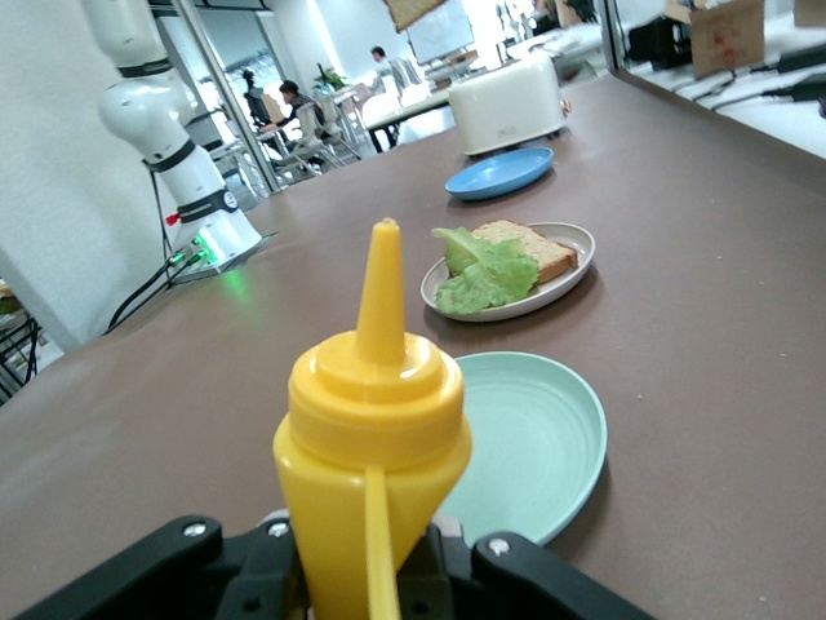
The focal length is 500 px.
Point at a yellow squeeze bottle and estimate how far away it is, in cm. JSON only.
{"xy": [371, 446], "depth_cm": 9.6}
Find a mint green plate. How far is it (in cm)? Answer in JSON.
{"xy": [534, 413], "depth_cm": 37.0}
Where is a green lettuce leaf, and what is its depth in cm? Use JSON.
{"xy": [494, 274], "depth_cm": 51.6}
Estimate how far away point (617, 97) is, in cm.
118.5
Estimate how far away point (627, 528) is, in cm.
27.7
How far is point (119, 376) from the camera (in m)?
0.76
